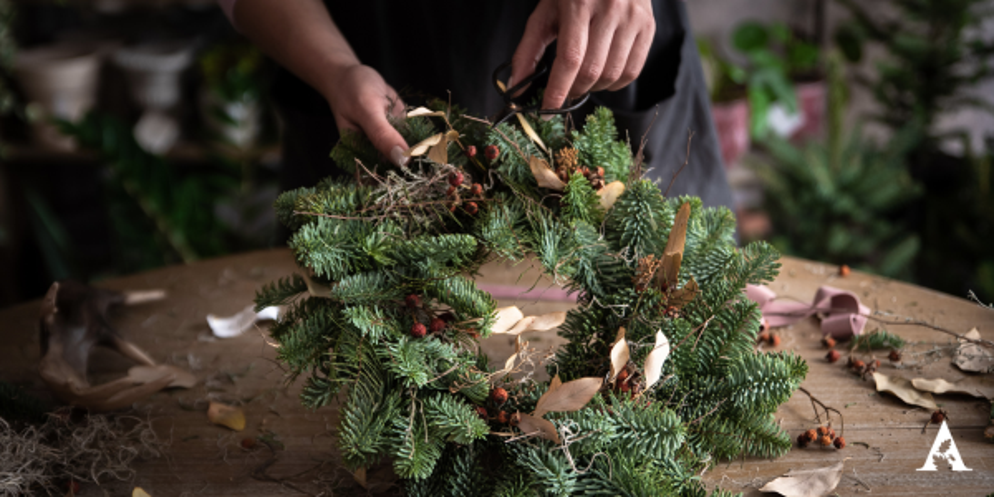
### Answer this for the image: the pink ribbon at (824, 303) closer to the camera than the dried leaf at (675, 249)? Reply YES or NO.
NO

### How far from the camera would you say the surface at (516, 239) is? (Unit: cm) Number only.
68.6

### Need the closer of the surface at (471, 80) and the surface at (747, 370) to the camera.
surface at (747, 370)

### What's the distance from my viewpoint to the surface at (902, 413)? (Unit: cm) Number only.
76.2

